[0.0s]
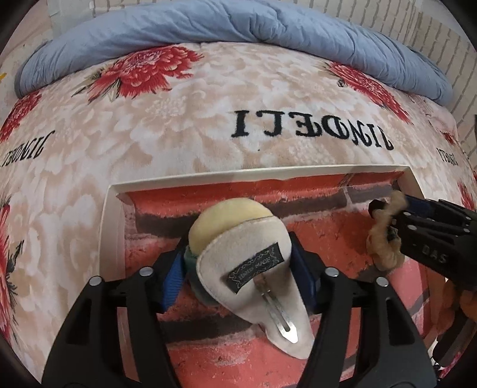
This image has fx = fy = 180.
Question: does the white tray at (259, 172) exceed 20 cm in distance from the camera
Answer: No.

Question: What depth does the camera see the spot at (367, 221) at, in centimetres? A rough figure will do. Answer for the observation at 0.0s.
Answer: 15 cm.

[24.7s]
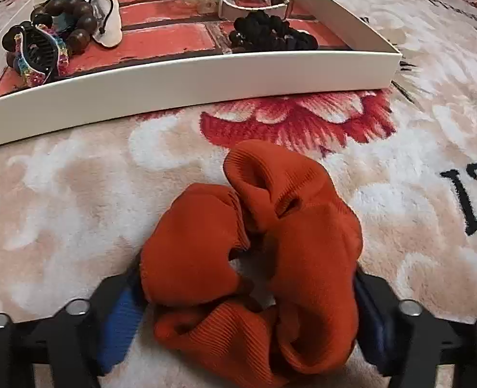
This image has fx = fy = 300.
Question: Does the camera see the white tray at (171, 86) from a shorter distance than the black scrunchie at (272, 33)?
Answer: Yes.

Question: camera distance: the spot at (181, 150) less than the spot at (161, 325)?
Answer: No.

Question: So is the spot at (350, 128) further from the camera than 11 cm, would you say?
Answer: Yes.

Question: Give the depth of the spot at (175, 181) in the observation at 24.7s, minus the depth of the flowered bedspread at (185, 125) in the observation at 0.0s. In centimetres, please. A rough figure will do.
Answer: -5 cm.

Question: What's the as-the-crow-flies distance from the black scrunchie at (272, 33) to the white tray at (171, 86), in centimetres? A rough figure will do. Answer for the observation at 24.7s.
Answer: 11 cm.

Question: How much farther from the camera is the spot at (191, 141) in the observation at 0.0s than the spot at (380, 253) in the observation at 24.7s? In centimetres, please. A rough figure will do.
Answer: 5 cm.

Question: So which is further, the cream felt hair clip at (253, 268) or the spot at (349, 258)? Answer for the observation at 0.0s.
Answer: The spot at (349, 258).

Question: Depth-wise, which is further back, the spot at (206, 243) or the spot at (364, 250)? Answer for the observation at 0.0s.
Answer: The spot at (364, 250).

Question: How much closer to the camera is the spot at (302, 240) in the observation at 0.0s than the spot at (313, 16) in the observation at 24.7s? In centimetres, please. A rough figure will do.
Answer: 14 cm.

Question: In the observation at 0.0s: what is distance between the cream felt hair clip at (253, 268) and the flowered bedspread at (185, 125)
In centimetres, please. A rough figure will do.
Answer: 17 cm.

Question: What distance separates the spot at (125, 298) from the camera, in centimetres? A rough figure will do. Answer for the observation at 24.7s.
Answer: 8 cm.

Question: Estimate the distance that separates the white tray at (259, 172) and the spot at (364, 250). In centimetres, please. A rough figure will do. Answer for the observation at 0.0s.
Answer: 13 cm.

